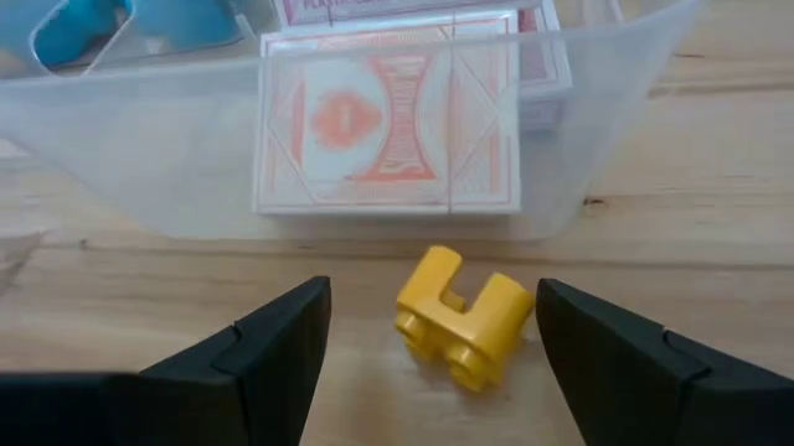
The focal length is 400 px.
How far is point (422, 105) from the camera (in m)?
0.131
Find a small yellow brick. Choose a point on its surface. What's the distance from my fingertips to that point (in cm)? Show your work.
Where the fingertips would meet: pixel (436, 293), depth ≈ 10.9 cm
Small yellow brick: pixel (462, 315), depth ≈ 9.8 cm
Ahead = object depth - fingertip depth = 9.8 - 10.9 = -1.1 cm
Right of the fingertips ≈ 0.5 cm
Down from the fingertips ≈ 0.3 cm
Straight-line distance = √(ahead² + right² + down²) = √((-1.1)² + 0.5² + 0.3²) = 1.2 cm
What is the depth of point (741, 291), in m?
0.118
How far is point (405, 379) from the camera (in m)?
0.122
